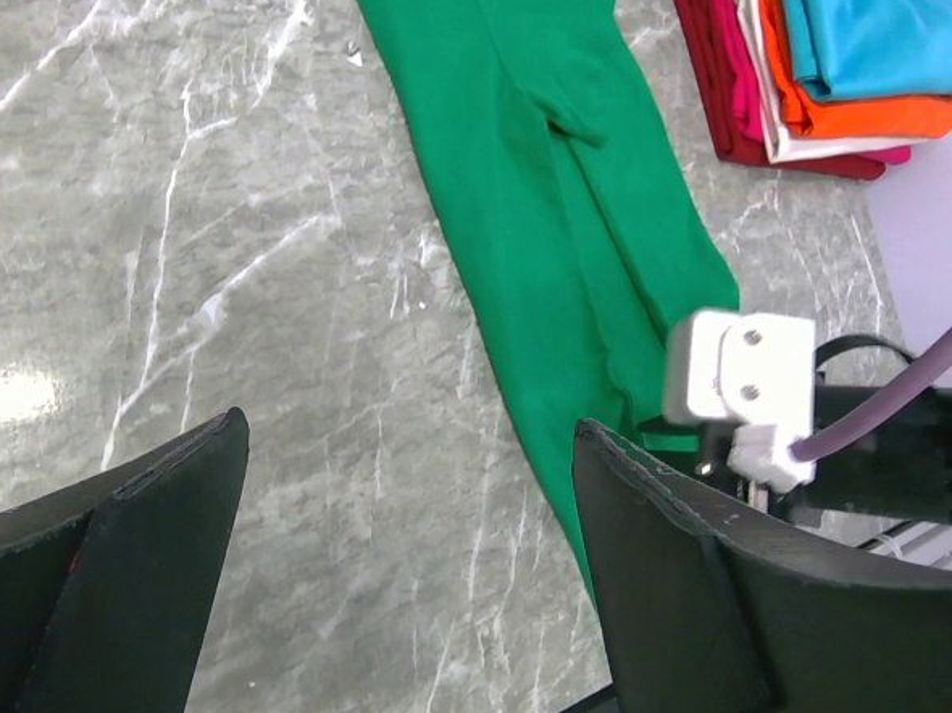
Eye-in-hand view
end effector lateral offset to the green cloth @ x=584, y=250 (centimetres)	right by 11
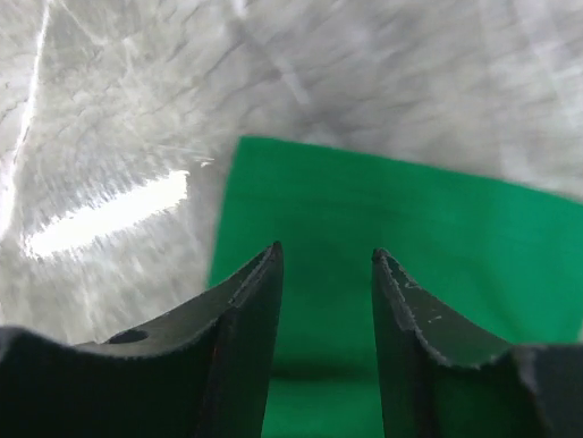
end effector lateral offset to the green cloth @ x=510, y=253 (centimetres)	right by 8
